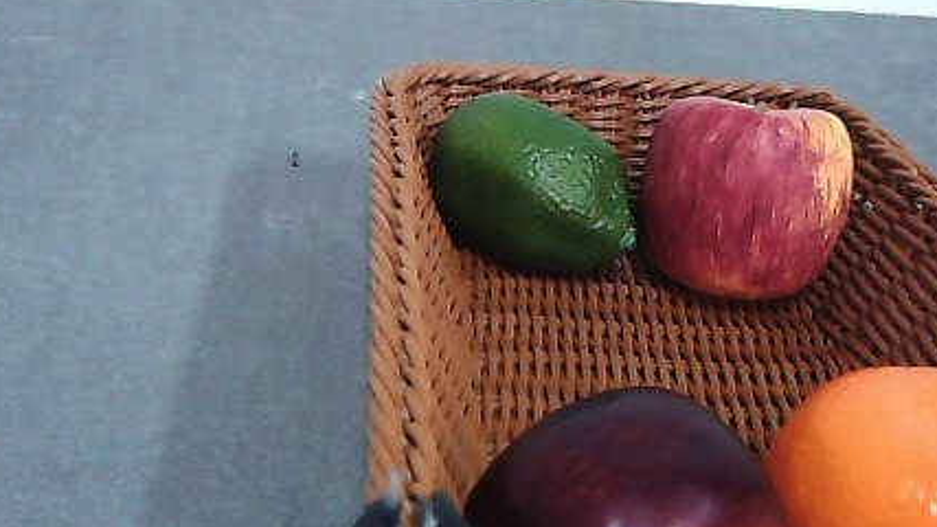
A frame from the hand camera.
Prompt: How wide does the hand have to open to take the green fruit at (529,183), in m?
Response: Side to side, the width of the green fruit at (529,183) is about 0.081 meters.

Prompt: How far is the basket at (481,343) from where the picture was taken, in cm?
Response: The basket at (481,343) has a depth from the camera of 33.5 centimeters.

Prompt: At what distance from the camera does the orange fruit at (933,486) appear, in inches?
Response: From the lens, the orange fruit at (933,486) is about 8.3 inches away.

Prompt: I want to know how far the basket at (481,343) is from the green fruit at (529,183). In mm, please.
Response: Measured in 3D, the distance from the basket at (481,343) to the green fruit at (529,183) is 59 millimeters.

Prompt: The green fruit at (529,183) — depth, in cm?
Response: The camera is separated from the green fruit at (529,183) by 34.8 centimeters.

